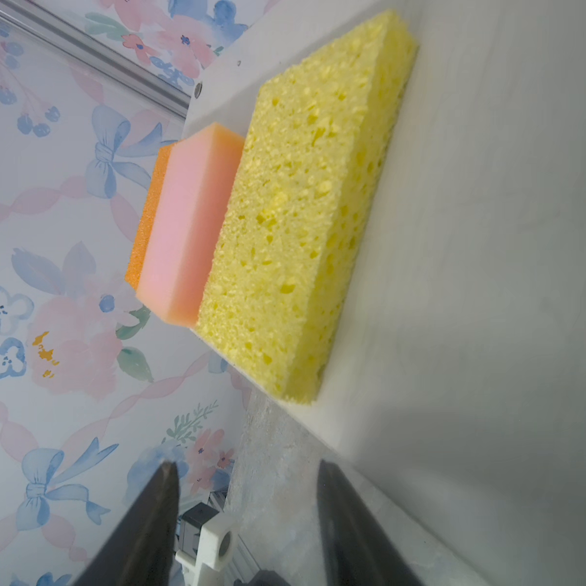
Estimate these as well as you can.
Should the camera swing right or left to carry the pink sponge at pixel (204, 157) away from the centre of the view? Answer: right
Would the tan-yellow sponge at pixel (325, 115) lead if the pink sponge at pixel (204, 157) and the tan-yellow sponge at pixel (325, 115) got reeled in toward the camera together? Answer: yes
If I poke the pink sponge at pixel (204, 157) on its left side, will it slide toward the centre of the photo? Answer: yes
